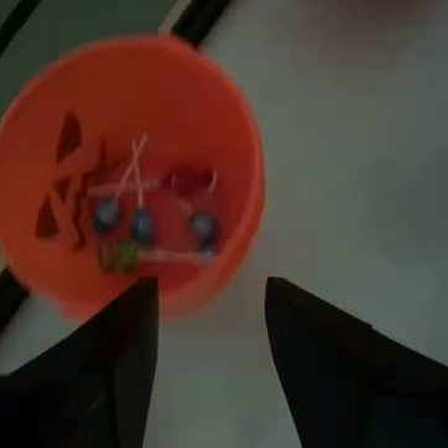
Would a move to the left bring the gripper in line with the small orange bucket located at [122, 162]?
yes

From the camera, how far is the small orange bucket, in cm? Round it.
roughly 31 cm

